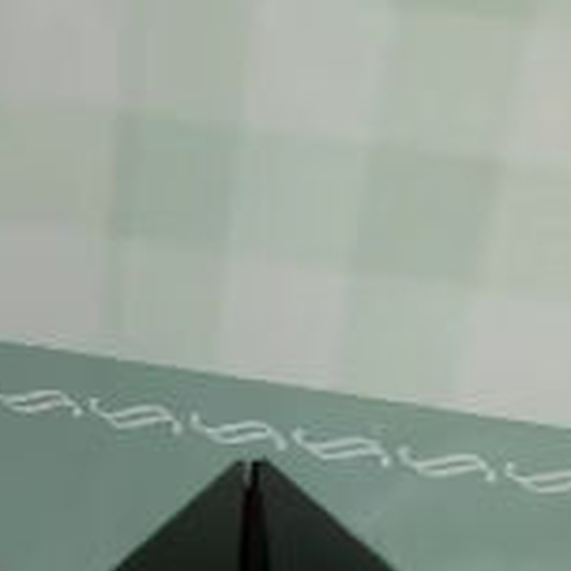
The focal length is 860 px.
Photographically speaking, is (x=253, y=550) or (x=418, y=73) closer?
(x=253, y=550)

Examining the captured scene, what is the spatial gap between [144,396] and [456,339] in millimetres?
111

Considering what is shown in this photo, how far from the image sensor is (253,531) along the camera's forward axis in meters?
0.174

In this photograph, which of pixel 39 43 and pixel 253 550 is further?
pixel 39 43

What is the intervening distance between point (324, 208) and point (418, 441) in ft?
0.292

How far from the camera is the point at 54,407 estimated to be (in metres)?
0.306

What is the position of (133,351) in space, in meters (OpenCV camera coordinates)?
(-0.054, 0.023, 0.301)

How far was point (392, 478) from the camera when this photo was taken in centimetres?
30.8

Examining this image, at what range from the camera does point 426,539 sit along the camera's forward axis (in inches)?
12.25

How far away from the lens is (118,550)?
1.044 ft

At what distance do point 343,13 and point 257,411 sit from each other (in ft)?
0.447

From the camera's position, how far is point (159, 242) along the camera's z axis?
292 mm

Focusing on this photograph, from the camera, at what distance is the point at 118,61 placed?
0.280m

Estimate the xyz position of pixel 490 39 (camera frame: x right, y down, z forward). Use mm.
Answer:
(63, -76, 274)

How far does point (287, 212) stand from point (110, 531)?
0.448 ft

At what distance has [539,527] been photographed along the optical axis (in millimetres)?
308

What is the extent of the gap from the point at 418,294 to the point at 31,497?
0.525ft

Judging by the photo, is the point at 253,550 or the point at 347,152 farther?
the point at 347,152

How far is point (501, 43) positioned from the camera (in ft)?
0.899

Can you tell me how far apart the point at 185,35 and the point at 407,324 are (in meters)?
0.120

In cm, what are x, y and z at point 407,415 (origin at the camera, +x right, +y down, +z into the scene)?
(4.3, 4.5, 30.2)
